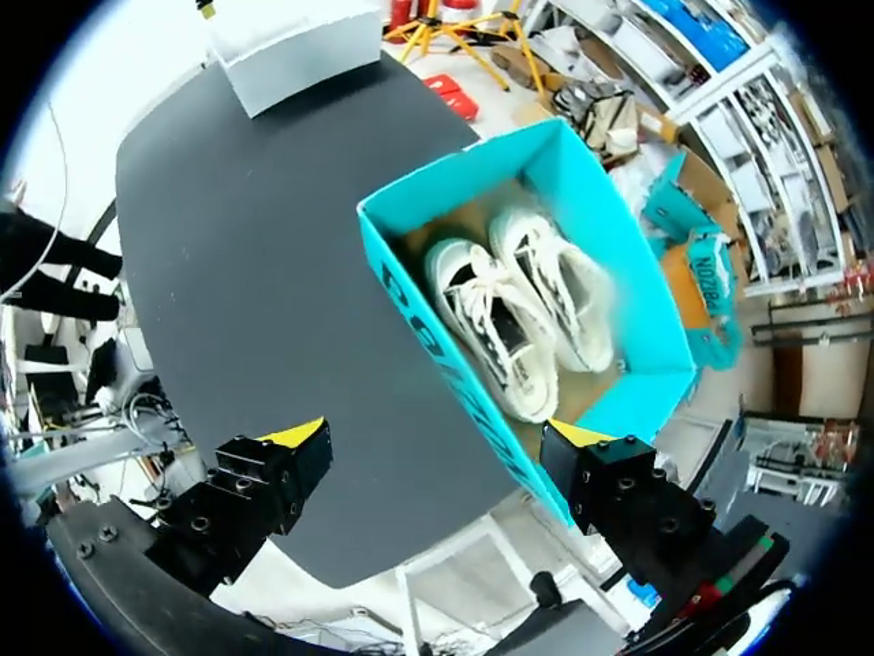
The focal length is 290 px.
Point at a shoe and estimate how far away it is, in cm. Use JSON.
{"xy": [486, 328], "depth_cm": 29.6}
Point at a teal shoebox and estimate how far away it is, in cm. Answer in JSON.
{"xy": [544, 160], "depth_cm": 34.6}
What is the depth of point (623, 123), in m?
1.026
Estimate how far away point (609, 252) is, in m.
0.343
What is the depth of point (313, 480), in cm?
9.2
